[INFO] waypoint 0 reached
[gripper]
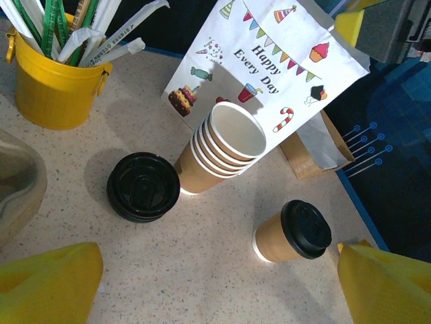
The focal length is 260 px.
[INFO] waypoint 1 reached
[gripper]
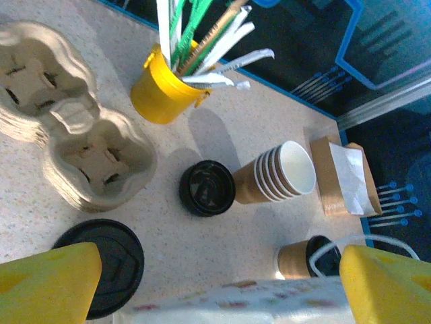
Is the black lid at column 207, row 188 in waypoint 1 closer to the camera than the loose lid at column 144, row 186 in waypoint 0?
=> No
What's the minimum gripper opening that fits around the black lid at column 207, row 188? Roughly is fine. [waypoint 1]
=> Roughly 10 cm
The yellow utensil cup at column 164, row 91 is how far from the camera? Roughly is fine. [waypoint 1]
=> Roughly 38 cm
